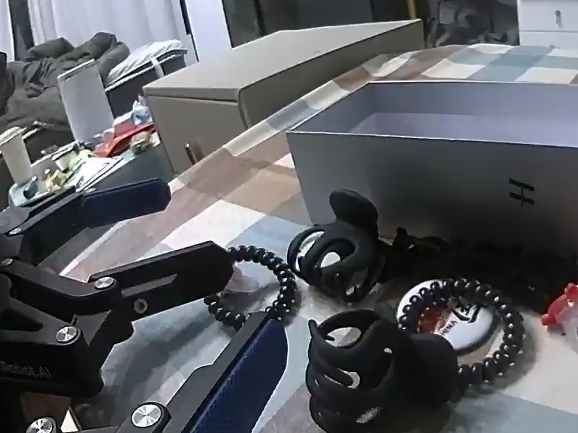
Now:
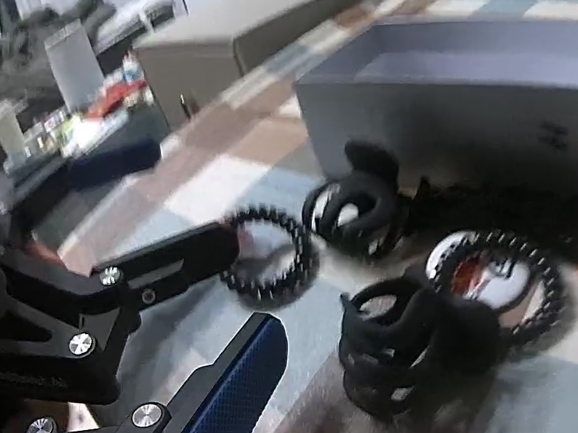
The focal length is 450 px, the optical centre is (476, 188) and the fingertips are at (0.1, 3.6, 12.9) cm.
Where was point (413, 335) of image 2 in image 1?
[373, 359]
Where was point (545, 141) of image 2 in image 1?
[514, 196]
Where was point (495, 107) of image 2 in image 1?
[468, 163]
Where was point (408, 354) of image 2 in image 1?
[370, 378]
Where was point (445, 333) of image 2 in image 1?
[404, 363]
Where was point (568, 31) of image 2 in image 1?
[547, 93]
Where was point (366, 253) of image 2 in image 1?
[344, 295]
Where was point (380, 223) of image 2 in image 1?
[358, 267]
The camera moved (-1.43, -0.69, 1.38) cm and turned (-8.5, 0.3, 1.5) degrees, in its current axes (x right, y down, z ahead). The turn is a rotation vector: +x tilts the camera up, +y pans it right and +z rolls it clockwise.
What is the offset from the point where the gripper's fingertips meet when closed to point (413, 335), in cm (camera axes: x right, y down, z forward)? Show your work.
Match in image 1: (373, 359)
Lens distortion: too large to triangulate
Depth ~ 12.0 cm
Right of the camera ~ -1.8 cm
Down from the camera ~ 4.1 cm
Offset = (right, down, depth) - fingertips = (-1.8, 4.1, 12.0) - (0.1, 3.6, 12.9) = (-1.9, 0.5, -0.9) cm
Would the fingertips close on that exact spot? yes
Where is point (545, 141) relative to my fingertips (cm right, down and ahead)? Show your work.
Match in image 1: (514, 196)
Lens distortion: small
Without the rotation = (514, 196) rotated by (8.5, -0.3, -1.5) degrees = (511, 128)
Shift in x = 511 - 545 = -34 px
Pixels from centre = 511 - 476 = 35 px
Depth = (focal length * move right - pixels from centre * move ahead) / shift = (450 * (-1.43) - 35 * 1.38) / (-34) = (-643.5 - 48.3) / (-34) = -691.8 / (-34) = 20.3 cm
Right of the camera = (x - centre x) * depth / focal length = (545 - 476) * 20.3 / 450 = 3.1 cm
Down from the camera = (y - centre y) * depth / focal length = (141 - 188) * 20.3 / 450 = -2.1 cm
Offset = (right, down, depth) - fingertips = (3.1, -2.1, 20.3) - (0.1, 3.6, 12.9) = (3.0, -5.7, 7.4) cm
Would the fingertips close on that exact spot? no
